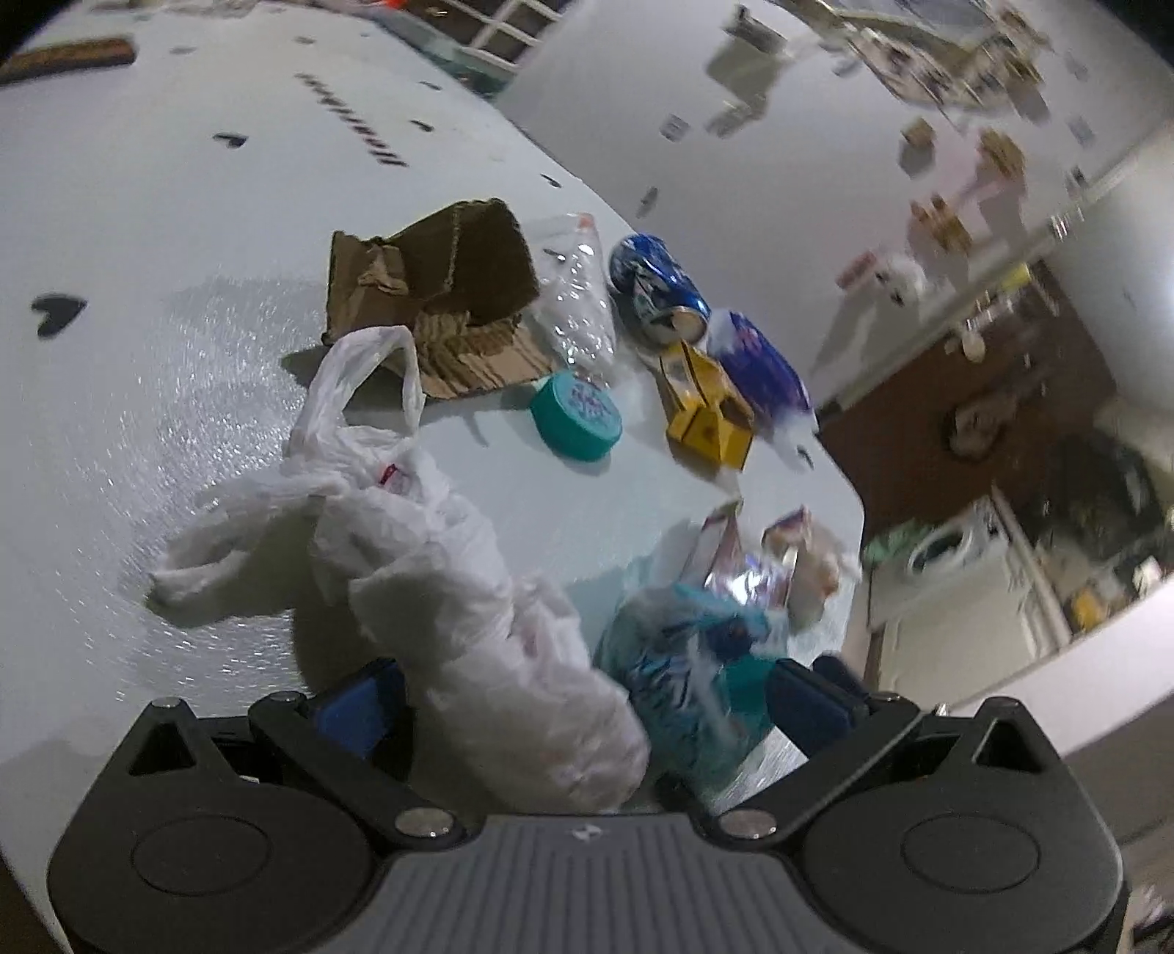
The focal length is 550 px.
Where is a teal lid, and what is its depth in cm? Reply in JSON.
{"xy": [577, 415], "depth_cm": 26.9}
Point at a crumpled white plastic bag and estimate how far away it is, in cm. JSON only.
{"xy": [412, 558], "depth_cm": 12.9}
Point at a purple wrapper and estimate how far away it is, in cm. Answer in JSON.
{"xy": [760, 371], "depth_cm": 46.8}
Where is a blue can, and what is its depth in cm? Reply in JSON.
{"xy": [657, 290], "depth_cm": 37.7}
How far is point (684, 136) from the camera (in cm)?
94.5
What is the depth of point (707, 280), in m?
1.065
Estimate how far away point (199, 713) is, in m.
0.113
